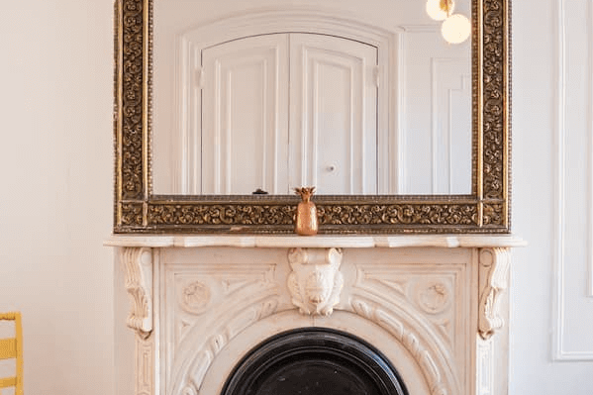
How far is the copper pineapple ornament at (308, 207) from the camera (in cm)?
331.4
